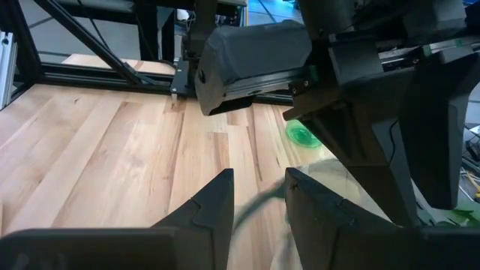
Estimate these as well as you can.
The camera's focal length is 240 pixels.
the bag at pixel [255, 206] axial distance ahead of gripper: 21.2 centimeters
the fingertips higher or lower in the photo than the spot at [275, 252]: higher
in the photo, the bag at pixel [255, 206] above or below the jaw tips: below
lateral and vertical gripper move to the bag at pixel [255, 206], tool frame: 1.5 centimeters to the right, 17.4 centimeters down
